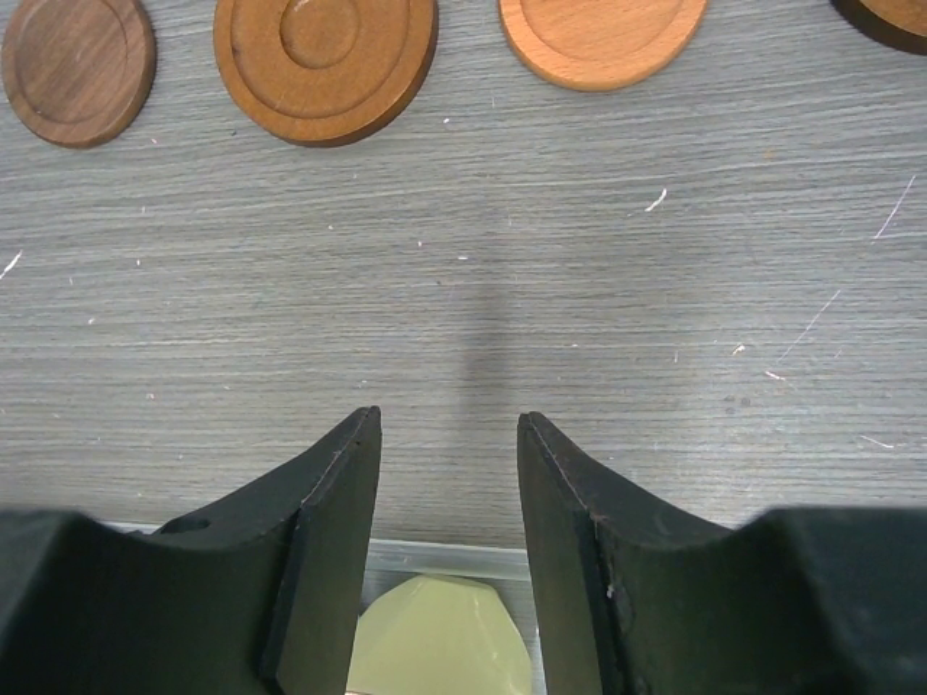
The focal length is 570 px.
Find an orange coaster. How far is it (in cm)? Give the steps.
Pixel: (584, 44)
Edge pixels: (512, 45), (684, 45)
Span in pixels = 684 − 512 = 172 px
Real span ≈ 7.2 cm
Distance from the camera = focal length × real span ÷ span in pixels = 570 × 7.2 ÷ 172 = 23.9 cm
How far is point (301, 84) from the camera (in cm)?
26.6
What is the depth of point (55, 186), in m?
0.304
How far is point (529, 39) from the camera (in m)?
0.247
